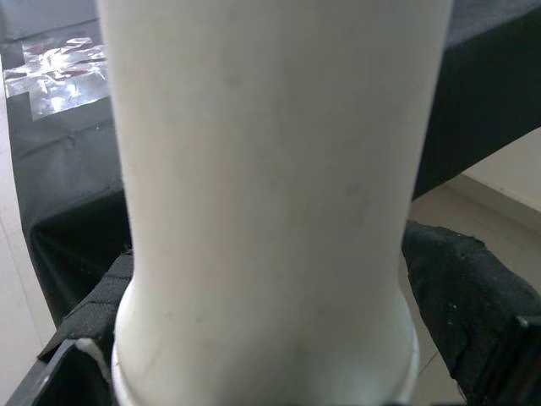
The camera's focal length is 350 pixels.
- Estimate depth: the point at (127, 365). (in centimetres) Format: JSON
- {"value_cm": 6.3}
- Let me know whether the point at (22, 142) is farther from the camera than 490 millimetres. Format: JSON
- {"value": false}
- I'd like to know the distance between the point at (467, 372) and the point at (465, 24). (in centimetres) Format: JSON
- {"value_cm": 28.7}
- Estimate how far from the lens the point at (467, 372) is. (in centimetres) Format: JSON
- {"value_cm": 6.8}
